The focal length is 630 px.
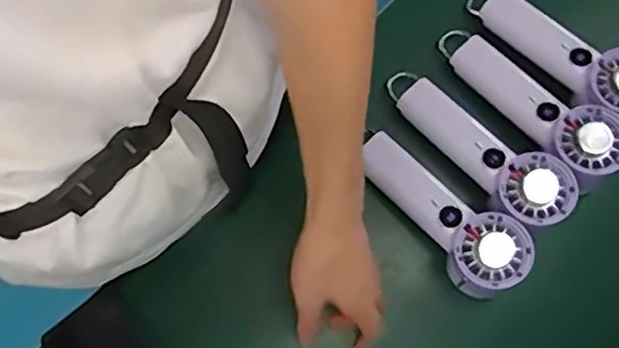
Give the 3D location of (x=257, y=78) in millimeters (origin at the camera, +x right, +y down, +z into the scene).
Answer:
(-35, -63, 423)

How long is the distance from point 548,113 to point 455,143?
0.09 m

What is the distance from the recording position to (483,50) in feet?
1.96

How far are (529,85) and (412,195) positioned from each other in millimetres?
149

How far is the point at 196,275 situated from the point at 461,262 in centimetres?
38.2

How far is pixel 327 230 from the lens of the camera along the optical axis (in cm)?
42.9

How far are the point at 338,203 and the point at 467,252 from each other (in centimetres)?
16.5

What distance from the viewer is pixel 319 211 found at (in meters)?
0.43

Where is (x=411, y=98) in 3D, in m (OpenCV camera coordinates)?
(0.094, -0.070, 0.589)

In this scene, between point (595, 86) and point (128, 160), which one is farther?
point (595, 86)

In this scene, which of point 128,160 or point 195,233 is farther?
point 195,233

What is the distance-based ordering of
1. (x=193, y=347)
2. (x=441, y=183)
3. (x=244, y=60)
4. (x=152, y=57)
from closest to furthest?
(x=152, y=57), (x=244, y=60), (x=441, y=183), (x=193, y=347)

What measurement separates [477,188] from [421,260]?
87mm

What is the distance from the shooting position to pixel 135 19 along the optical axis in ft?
0.99

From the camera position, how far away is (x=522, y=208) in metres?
0.54

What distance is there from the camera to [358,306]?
483 mm

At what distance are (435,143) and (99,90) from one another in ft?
1.18

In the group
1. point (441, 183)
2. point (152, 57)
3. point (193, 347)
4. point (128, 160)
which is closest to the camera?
point (152, 57)

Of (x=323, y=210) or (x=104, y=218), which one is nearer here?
(x=104, y=218)

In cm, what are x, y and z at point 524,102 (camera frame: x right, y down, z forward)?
(19.4, -6.4, 57.6)

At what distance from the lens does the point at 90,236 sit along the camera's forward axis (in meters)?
0.38

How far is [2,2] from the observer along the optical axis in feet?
0.76

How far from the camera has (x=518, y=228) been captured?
20.58 inches
